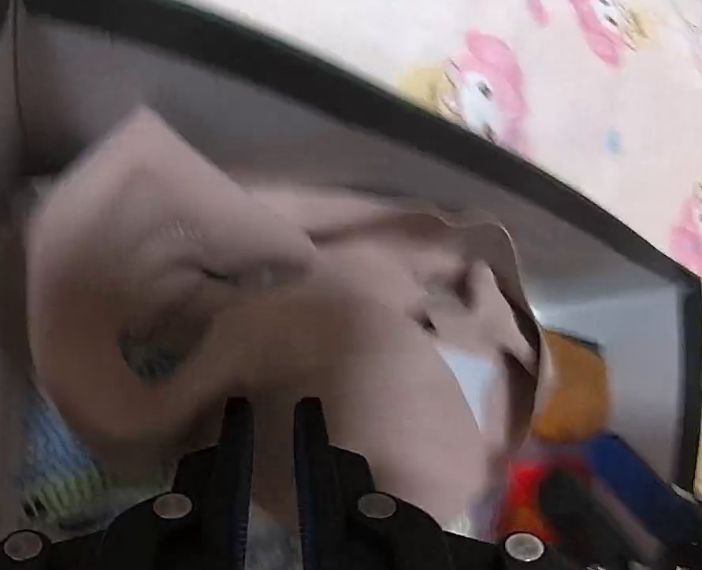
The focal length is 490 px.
beige cloth pixel	<200, 300>
point <584, 254> range from camera (inches)	8
camera range to point <591, 279> (inches)	9
